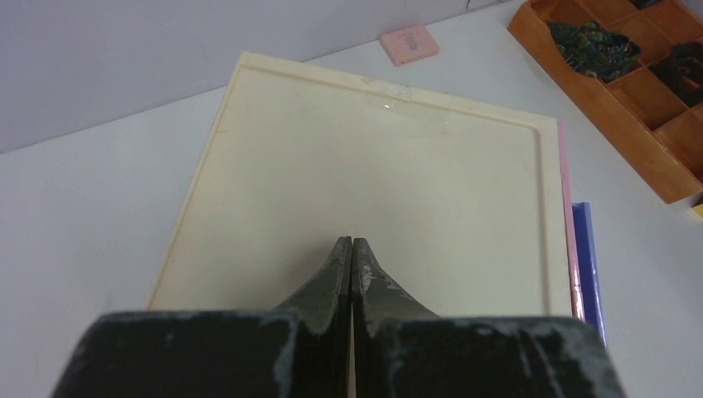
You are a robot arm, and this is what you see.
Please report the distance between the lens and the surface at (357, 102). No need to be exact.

18 cm.

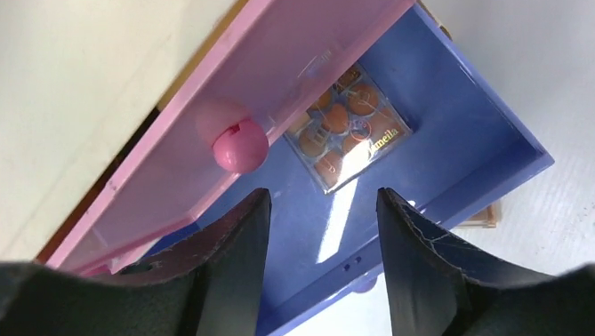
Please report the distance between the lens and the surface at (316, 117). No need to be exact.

24 cm.

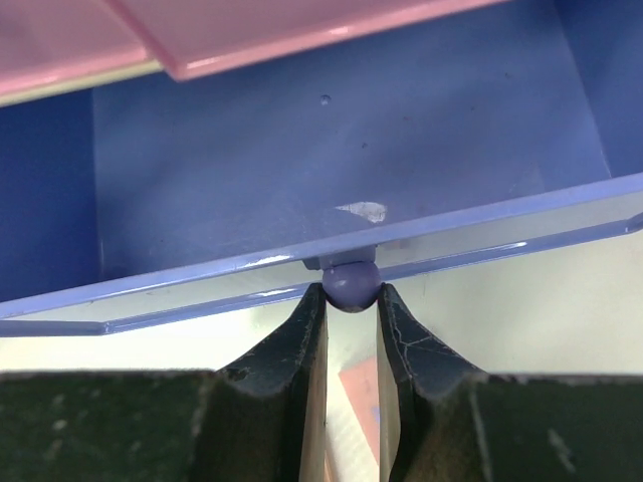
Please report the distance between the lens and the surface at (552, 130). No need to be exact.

22 cm.

